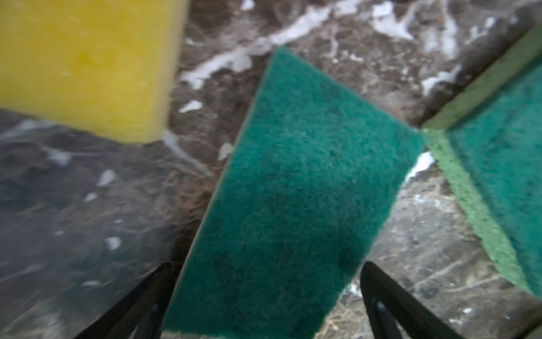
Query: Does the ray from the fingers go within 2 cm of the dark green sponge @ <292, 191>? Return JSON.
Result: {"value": false}
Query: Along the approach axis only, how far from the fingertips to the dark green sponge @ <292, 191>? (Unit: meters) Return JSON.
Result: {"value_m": 0.009}
